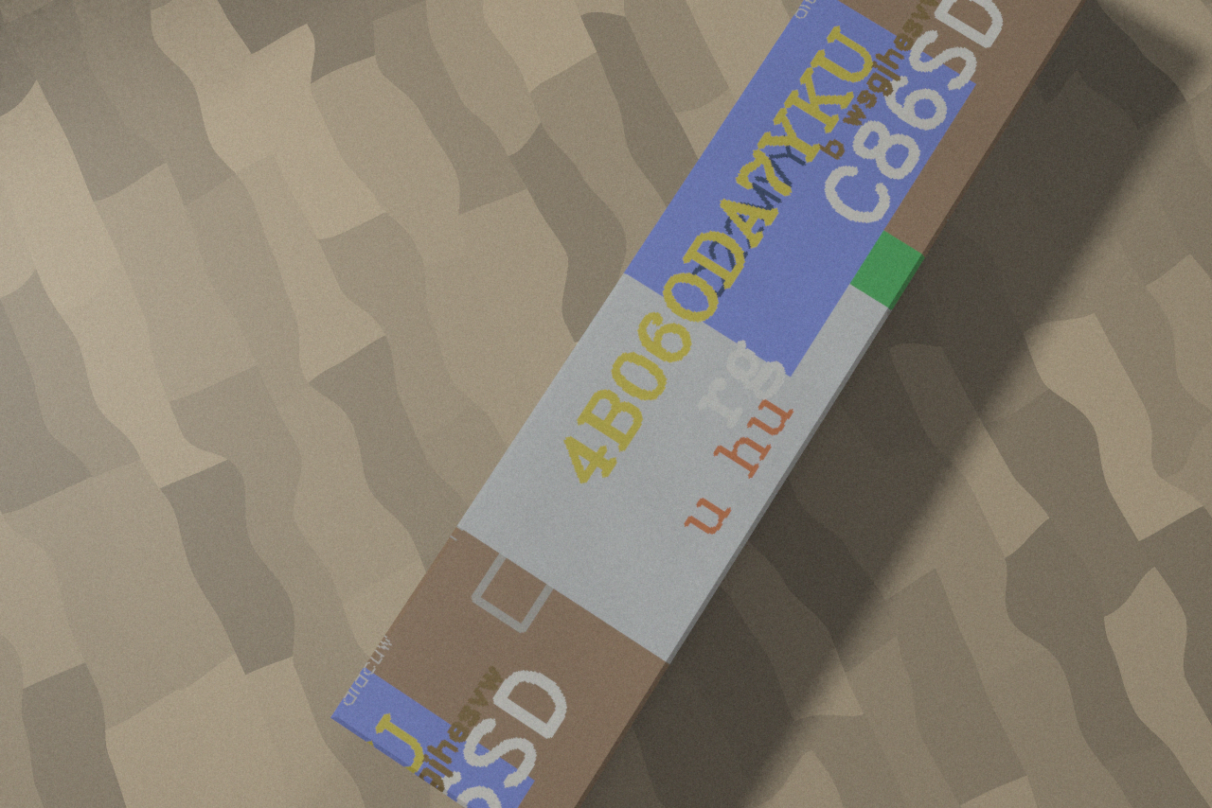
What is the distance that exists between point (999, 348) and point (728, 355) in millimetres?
76

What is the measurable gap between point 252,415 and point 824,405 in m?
0.115

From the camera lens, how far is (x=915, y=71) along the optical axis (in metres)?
0.229

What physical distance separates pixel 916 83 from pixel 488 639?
116 mm

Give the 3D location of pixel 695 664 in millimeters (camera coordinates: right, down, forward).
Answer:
(17, 50, 262)

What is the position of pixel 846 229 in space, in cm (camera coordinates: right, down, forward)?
(4.0, -2.9, 22.5)

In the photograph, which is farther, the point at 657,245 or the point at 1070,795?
the point at 1070,795

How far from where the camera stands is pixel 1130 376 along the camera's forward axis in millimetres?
270

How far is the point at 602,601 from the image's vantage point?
0.216 meters

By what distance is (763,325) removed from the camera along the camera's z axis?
223 mm

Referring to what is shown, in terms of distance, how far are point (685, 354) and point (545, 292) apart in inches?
2.27

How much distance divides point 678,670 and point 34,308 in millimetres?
146

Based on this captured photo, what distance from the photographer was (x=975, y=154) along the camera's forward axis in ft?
0.745

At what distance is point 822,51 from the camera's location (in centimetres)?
23.0

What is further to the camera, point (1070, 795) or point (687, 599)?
point (1070, 795)

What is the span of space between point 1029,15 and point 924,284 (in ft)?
0.197

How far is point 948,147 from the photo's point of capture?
227 millimetres

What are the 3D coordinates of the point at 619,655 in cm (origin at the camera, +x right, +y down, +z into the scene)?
(0.2, 4.0, 21.5)

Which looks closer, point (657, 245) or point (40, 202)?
point (657, 245)

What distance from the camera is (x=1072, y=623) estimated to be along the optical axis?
263mm

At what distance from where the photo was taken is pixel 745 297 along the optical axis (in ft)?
0.733
